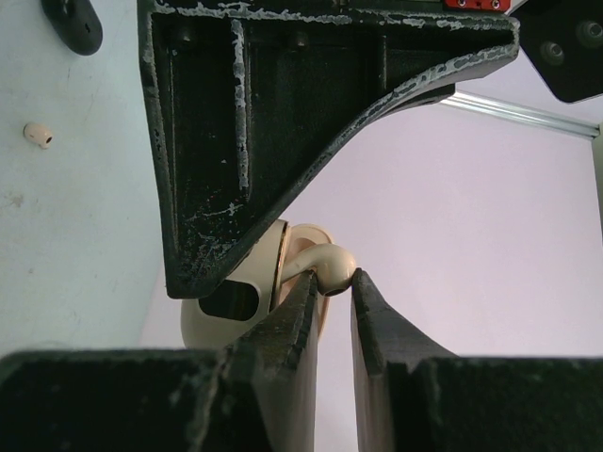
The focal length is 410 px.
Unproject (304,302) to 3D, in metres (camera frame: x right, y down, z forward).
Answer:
(0.001, 0.020, 0.106)

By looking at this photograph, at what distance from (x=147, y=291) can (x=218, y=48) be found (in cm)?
68.0

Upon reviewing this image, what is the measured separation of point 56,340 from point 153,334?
0.992ft

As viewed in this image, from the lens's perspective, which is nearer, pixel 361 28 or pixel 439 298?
pixel 361 28

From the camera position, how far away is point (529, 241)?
2.662ft

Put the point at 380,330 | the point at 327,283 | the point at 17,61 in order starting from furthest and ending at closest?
the point at 17,61 > the point at 327,283 > the point at 380,330

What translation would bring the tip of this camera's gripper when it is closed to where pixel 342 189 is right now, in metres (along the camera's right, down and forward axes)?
(0.075, -0.094, 0.695)

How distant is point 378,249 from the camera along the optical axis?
803mm

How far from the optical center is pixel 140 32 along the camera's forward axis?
0.332 ft

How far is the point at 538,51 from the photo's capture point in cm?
14.0

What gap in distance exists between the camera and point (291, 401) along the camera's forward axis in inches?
2.45

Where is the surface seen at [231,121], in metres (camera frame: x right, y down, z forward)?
(-0.019, -0.029, 0.114)

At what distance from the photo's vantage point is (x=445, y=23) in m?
0.100

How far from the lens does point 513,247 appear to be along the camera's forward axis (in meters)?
0.807

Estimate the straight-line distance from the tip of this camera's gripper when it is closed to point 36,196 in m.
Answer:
0.327

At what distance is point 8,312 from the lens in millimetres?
359

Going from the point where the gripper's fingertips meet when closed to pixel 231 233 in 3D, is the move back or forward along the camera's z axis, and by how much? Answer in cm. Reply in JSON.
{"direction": "back", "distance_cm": 2.9}

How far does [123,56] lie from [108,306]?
0.321m

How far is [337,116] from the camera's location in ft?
0.376

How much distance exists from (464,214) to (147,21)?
0.821 m

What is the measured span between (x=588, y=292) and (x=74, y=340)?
901 mm

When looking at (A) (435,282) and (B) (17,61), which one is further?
(A) (435,282)

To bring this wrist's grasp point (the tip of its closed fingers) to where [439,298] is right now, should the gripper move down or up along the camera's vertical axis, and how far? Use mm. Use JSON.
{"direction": "down", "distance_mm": 123}

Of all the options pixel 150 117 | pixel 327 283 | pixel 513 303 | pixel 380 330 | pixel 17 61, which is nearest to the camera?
pixel 380 330

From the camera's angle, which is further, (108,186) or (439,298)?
(439,298)

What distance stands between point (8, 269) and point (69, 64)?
0.184 metres

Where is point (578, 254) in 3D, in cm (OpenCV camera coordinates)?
(58.7, 6.1, 80.6)
